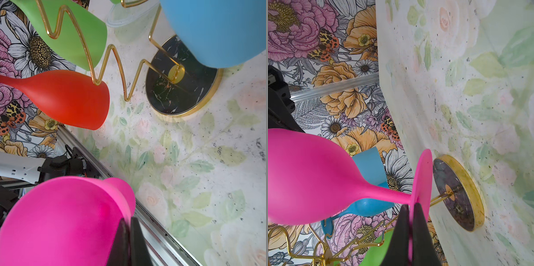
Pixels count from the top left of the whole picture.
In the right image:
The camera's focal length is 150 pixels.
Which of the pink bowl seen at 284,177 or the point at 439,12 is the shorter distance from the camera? The pink bowl seen at 284,177.
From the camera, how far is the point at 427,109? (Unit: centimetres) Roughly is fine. 36 centimetres.
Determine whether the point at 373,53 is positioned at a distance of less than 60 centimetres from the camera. No.
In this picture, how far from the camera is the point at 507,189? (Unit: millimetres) 199 millimetres.
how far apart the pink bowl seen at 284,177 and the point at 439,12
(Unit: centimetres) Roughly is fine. 27 centimetres.
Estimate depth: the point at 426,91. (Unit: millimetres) 341 millimetres.
